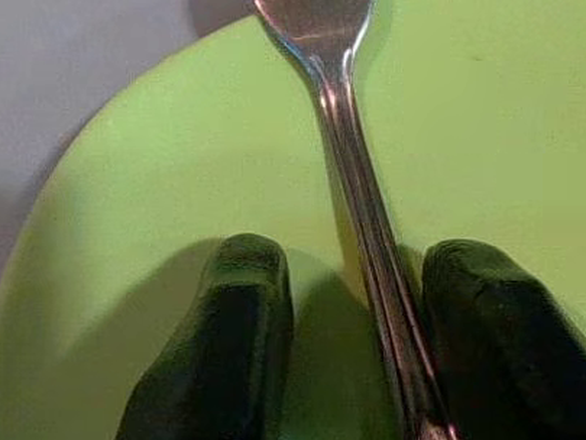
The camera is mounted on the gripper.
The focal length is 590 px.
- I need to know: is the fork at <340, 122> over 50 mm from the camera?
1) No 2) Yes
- 2
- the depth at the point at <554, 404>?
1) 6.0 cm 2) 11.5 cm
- 1
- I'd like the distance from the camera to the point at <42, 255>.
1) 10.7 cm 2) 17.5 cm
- 1
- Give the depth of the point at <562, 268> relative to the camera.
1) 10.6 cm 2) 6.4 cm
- 1
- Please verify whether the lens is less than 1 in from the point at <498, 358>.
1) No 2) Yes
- 1
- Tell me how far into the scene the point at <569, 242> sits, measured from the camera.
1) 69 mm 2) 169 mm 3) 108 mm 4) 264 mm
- 3
